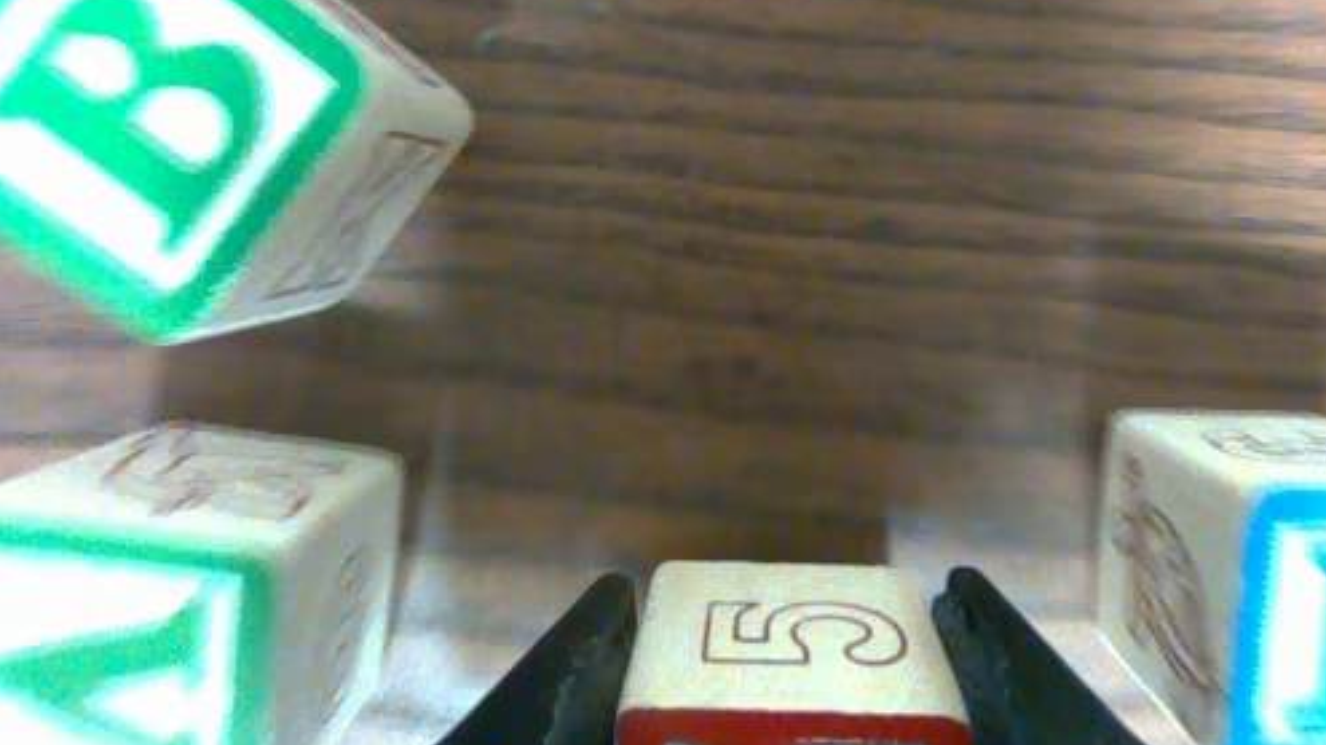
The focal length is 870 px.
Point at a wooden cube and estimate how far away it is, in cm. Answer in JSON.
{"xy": [788, 698], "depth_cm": 7.5}
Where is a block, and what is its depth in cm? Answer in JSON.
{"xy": [154, 582], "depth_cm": 7.4}
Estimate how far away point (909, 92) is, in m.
0.104
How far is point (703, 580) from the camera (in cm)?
9.4
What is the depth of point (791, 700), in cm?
7.5
